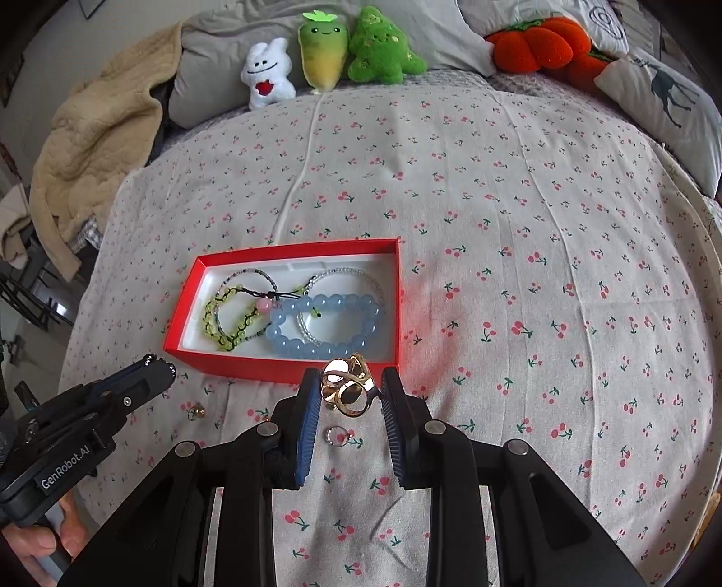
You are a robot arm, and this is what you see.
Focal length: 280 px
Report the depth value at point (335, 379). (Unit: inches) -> 4.6 inches.
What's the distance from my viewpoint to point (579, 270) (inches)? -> 7.7 inches.
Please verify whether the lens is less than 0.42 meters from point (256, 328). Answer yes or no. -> Yes.
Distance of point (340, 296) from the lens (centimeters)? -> 19.6 centimeters.
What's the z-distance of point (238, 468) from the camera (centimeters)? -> 5.9 centimeters.
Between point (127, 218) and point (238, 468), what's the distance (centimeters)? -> 70.9 centimeters.
